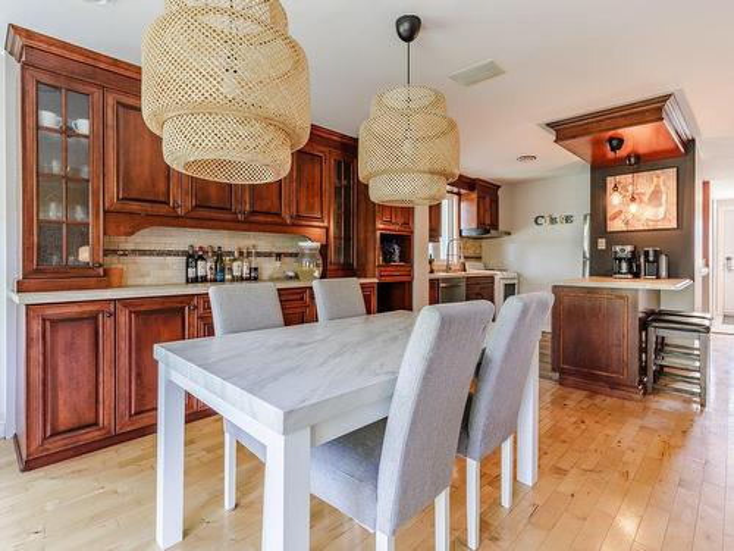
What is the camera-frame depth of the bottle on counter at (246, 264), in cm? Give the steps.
Edges: (245, 247), (245, 280)
True size across the view ≈ 28.1 cm
Size in the image = 280 − 247 = 33 px
Focal length ≈ 410 px
Distance = focal length × true size ÷ size in the image = 410 × 28.1 ÷ 33 = 349.1 cm
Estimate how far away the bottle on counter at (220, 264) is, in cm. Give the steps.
Edges: (220, 246), (220, 282)
True size across the view ≈ 28.9 cm
Size in the image = 282 − 246 = 36 px
Distance = focal length × true size ÷ size in the image = 410 × 28.9 ÷ 36 = 329.1 cm
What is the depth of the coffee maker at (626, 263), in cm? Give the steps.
Edges: (625, 244), (625, 277)
True size across the view ≈ 34.9 cm
Size in the image = 277 − 244 = 33 px
Distance = focal length × true size ÷ size in the image = 410 × 34.9 ÷ 33 = 433.6 cm
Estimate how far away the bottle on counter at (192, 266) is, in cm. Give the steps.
Edges: (191, 245), (192, 283)
True size across the view ≈ 29.6 cm
Size in the image = √((192 − 191)² + (283 − 245)²) = 38 px
Distance = focal length × true size ÷ size in the image = 410 × 29.6 ÷ 38 = 319.4 cm
